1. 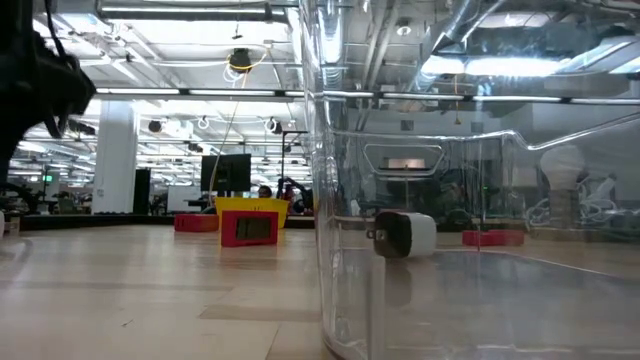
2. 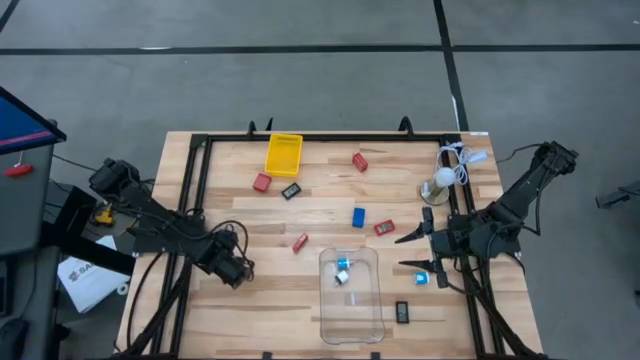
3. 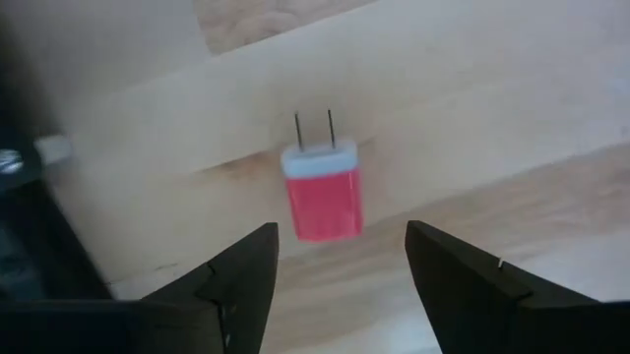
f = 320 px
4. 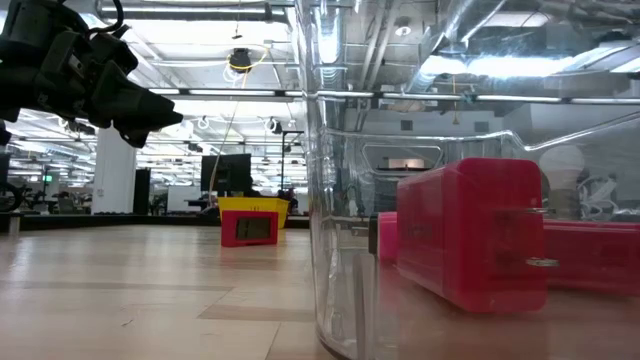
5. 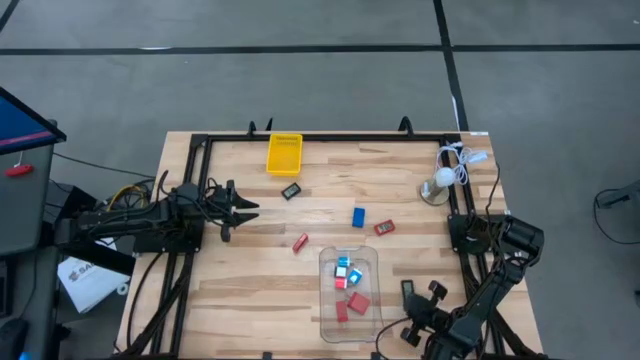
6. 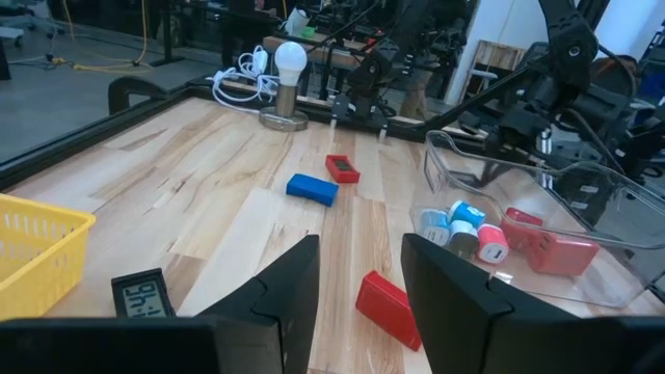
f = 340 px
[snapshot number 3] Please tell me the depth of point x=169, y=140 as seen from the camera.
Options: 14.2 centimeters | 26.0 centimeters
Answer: 14.2 centimeters
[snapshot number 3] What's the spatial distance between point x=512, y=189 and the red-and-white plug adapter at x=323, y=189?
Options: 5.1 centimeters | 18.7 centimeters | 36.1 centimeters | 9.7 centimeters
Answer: 9.7 centimeters
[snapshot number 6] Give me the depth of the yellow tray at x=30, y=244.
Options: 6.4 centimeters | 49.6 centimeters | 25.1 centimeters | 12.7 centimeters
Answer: 25.1 centimeters
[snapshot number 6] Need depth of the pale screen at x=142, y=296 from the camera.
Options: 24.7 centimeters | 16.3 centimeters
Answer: 24.7 centimeters
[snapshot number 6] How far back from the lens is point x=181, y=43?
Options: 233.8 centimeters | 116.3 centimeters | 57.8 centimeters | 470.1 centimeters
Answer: 470.1 centimeters
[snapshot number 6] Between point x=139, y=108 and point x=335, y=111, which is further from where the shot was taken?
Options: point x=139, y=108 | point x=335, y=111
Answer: point x=335, y=111
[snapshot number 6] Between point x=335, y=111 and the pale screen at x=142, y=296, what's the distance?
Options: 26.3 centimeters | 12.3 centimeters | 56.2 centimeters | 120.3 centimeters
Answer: 56.2 centimeters
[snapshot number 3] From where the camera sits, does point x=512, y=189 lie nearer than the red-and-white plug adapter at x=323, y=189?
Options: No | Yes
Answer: No
